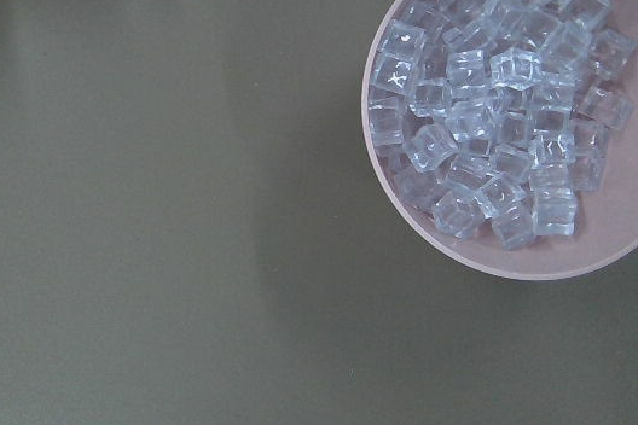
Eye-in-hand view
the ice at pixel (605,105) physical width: 2 centimeters
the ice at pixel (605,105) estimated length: 3 centimeters
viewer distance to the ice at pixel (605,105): 37 centimeters
